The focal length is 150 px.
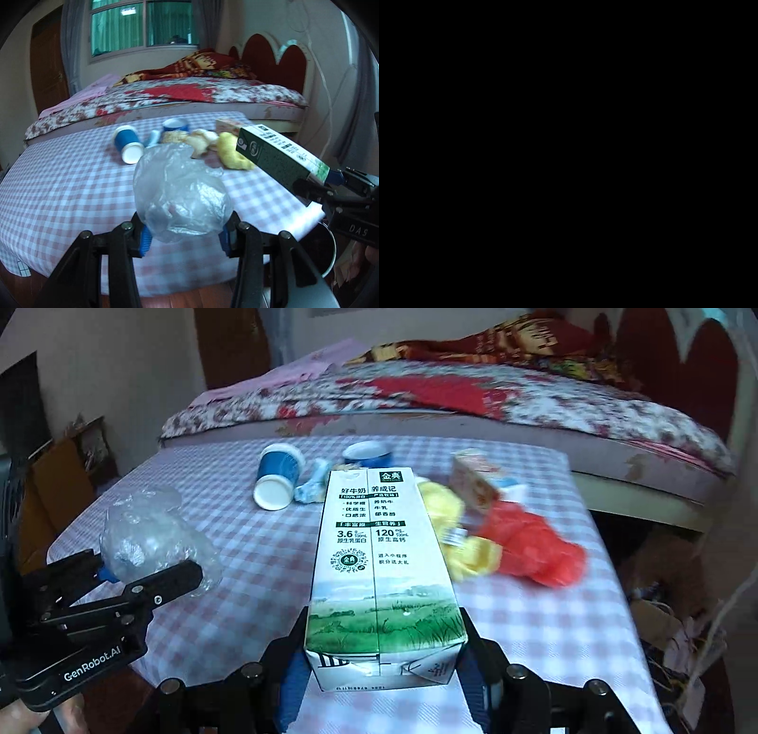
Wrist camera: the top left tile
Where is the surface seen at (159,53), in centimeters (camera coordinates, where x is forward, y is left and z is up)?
(153.8, 34.4, 145.3)

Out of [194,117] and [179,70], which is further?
[179,70]

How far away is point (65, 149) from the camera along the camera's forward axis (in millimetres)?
385

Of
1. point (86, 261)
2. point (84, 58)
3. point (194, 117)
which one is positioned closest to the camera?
point (86, 261)

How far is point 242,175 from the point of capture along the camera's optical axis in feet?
0.908

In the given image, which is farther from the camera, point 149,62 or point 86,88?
point 149,62

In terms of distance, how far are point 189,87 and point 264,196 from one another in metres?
0.608

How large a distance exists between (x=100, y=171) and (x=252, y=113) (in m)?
0.739

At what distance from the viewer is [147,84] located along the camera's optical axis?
2.706 ft

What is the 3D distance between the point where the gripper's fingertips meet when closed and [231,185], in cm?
15.5

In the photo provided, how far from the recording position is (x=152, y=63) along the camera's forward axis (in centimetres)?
158.6

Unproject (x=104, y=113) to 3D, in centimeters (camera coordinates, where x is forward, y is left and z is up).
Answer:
(53.8, 35.3, 20.8)

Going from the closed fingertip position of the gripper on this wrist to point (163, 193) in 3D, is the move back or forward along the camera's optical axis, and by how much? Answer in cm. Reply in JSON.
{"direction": "back", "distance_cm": 5.0}

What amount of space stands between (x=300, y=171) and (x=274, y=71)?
1.364 m

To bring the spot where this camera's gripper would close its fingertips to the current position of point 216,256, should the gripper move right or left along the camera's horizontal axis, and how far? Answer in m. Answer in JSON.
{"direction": "right", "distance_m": 0.041}

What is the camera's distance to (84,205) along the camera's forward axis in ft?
0.720

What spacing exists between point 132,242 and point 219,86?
2.487ft

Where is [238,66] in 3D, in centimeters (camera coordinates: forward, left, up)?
(121.3, -56.1, 99.7)

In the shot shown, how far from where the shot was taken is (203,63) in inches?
47.22

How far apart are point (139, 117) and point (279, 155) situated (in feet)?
1.896

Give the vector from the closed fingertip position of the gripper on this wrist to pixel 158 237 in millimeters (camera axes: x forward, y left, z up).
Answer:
(-49, 17, -13)

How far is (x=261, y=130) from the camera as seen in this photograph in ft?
0.543

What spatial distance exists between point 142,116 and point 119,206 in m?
0.461

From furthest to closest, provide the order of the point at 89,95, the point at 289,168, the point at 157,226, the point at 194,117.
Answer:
1. the point at 89,95
2. the point at 194,117
3. the point at 289,168
4. the point at 157,226

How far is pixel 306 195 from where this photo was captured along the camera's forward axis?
0.314 ft

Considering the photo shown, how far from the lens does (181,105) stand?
0.597m

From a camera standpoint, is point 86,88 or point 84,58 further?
point 84,58
